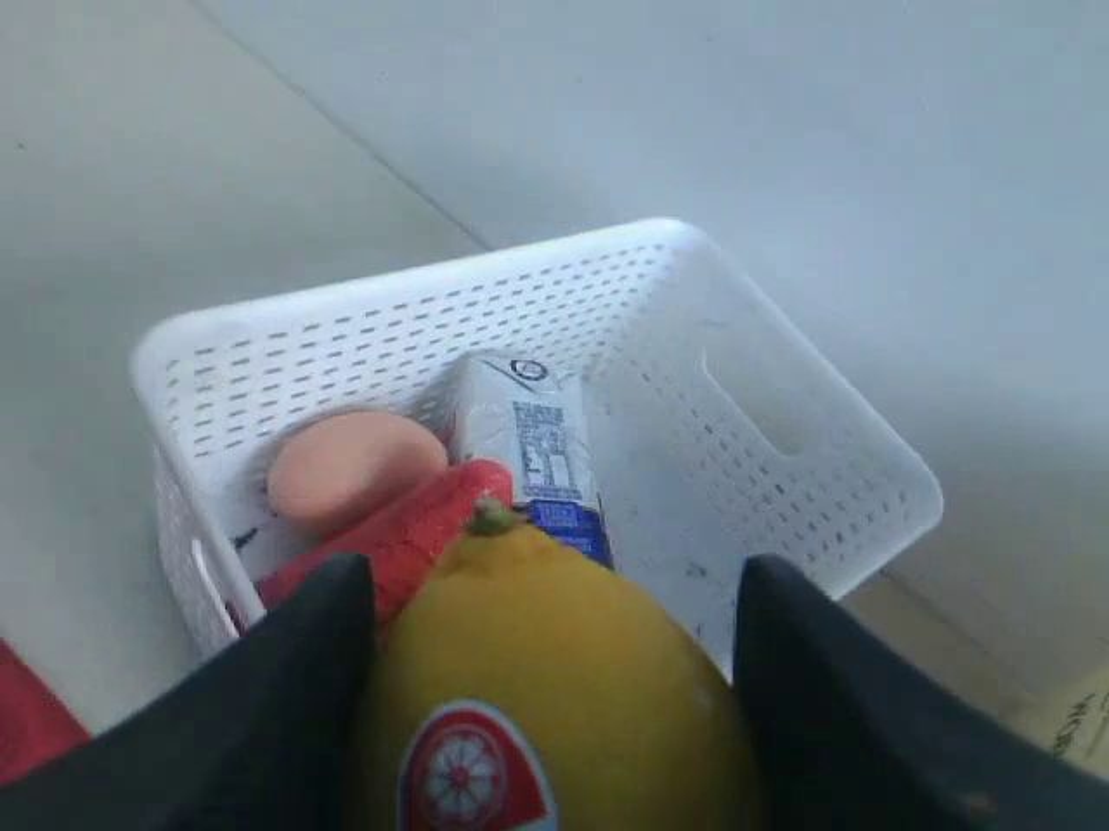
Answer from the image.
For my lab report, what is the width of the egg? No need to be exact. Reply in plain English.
The span of the egg from edge to edge is 0.03 m.
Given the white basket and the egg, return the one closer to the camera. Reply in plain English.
Of the two, the white basket and the egg, the one nearest the camera is the egg.
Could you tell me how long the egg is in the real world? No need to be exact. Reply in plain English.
The longest side of the egg is approximately 0.05 m.
